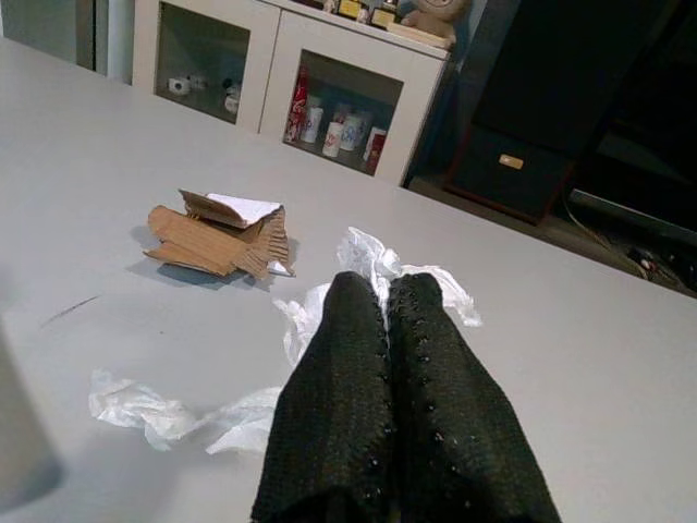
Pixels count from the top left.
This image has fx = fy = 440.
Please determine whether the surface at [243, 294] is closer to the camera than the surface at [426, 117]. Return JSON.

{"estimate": true}

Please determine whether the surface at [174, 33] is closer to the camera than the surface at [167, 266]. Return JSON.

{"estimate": false}

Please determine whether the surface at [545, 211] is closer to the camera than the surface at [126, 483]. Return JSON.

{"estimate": false}

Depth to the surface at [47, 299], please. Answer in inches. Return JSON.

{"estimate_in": 9.6}

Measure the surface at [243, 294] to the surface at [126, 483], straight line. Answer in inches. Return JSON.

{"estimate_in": 5.6}

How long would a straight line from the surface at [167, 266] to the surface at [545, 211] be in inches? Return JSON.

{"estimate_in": 34.6}

